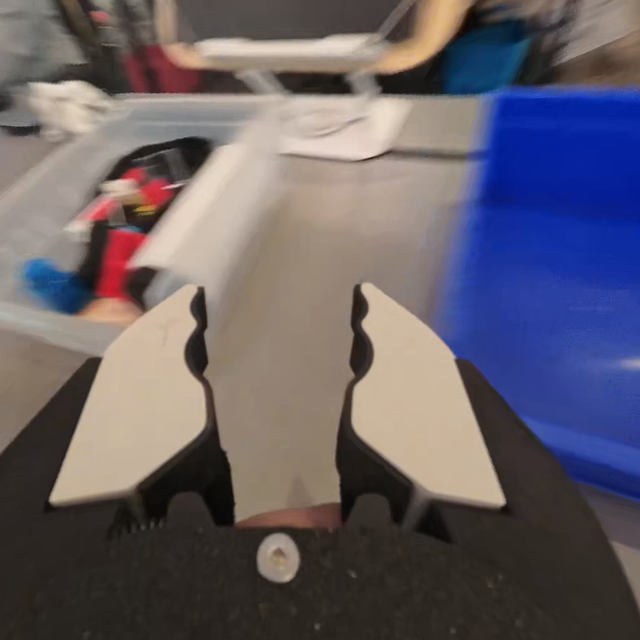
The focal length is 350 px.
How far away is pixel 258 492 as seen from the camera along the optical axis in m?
0.232

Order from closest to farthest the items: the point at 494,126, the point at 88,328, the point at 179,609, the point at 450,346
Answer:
the point at 179,609 → the point at 450,346 → the point at 88,328 → the point at 494,126

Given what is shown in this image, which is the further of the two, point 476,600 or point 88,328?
point 88,328

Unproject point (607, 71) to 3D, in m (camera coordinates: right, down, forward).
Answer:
(1.480, -1.294, 1.988)

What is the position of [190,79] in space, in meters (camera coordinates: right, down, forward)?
(-0.886, -1.642, 2.301)

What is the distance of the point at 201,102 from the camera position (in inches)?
15.03

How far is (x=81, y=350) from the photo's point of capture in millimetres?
296

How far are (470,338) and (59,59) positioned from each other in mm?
1474

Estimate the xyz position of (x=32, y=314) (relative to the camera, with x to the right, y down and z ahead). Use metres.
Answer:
(-0.239, -0.004, 0.269)

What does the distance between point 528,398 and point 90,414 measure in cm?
27.0

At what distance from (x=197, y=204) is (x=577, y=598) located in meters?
0.326

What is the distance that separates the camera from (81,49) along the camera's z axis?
1119mm

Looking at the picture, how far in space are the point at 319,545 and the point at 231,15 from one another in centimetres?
49.6

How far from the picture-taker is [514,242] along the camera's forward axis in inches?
13.91

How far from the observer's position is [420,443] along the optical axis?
0.238 feet

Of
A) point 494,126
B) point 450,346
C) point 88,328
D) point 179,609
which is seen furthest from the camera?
point 494,126

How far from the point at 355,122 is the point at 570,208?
300mm

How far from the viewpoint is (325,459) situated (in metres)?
0.242

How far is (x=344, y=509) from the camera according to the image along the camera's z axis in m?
0.219

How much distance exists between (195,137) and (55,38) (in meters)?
1.161

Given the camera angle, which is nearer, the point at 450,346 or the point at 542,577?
the point at 542,577

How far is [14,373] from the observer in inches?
11.69
